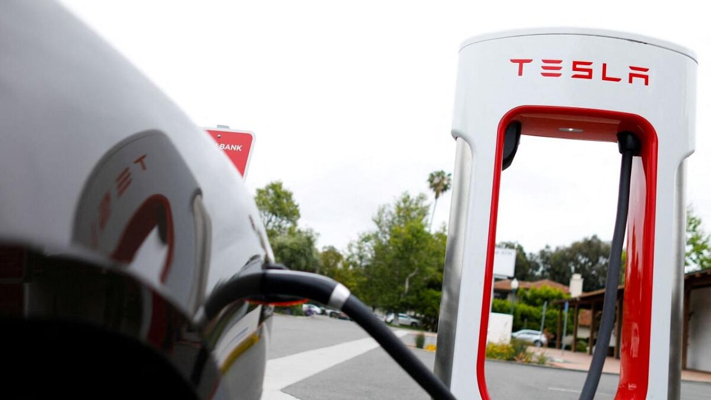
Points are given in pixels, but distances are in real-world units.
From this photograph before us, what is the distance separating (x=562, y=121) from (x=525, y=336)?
3469 centimetres

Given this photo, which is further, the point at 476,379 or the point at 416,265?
the point at 416,265

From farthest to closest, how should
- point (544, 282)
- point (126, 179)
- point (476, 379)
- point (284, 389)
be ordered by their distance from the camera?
point (544, 282) → point (284, 389) → point (476, 379) → point (126, 179)

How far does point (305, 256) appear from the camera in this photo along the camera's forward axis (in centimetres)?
3678

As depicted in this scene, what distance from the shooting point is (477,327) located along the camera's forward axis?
6.25 ft

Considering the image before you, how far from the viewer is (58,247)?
1.79ft

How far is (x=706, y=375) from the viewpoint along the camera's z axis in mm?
18984

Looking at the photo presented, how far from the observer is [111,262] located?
0.58 metres

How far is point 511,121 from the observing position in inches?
81.0

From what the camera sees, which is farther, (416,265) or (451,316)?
(416,265)

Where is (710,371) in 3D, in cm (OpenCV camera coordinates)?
(1091, 529, 1984)

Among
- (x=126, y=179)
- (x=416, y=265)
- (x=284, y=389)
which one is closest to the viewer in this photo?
(x=126, y=179)

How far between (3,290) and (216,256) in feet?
0.76

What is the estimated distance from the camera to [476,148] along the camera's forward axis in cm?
199

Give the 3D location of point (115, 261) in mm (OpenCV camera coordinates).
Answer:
(-216, 56, 580)

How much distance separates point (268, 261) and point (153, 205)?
28cm

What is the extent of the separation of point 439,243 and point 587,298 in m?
20.7

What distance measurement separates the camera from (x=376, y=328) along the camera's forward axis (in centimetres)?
78

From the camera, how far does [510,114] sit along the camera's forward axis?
78.2 inches

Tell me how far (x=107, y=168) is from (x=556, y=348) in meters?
39.6

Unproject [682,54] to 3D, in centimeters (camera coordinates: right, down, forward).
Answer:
(99, -44, 196)

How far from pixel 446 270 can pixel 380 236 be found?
4898cm

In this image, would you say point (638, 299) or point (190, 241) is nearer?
point (190, 241)
